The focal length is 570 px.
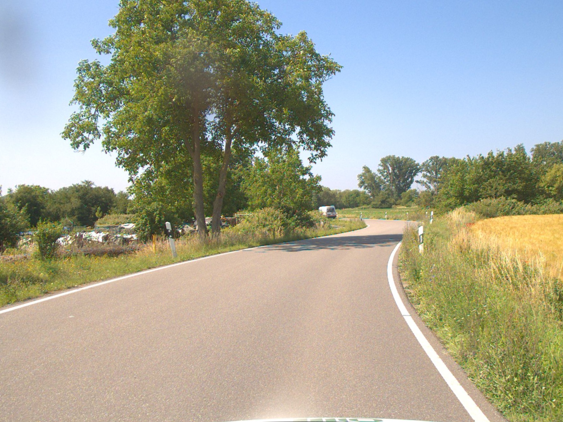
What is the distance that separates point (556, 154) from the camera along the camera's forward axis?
201 ft

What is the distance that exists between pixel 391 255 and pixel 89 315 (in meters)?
11.9

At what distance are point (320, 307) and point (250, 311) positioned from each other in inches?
45.1

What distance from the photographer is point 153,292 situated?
1027cm

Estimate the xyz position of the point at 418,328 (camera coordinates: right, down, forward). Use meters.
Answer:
(1.82, 1.48, 7.45)

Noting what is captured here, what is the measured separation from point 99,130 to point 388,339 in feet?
75.4

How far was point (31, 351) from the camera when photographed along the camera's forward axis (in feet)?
19.6

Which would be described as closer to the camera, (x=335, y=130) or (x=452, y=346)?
(x=452, y=346)

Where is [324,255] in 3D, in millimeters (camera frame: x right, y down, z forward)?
(1410, 1371, 18526)

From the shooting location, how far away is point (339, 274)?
13322 millimetres

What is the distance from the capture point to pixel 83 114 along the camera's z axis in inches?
1014

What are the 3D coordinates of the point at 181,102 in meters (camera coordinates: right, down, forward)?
(-4.81, -5.00, 27.56)

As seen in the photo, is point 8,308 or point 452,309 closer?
point 452,309

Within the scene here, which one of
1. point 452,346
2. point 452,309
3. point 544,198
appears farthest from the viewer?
point 544,198

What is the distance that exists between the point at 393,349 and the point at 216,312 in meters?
2.92

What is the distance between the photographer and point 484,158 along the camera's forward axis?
203 ft

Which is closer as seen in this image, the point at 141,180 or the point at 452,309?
the point at 452,309

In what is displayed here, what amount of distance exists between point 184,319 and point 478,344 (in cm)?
384

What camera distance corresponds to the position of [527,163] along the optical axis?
62.0 metres

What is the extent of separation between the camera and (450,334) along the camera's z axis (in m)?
7.07

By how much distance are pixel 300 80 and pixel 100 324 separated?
63.1 ft

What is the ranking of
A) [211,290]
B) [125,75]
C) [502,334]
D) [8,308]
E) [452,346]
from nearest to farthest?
[502,334] < [452,346] < [8,308] < [211,290] < [125,75]

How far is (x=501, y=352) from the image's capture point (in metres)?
5.12
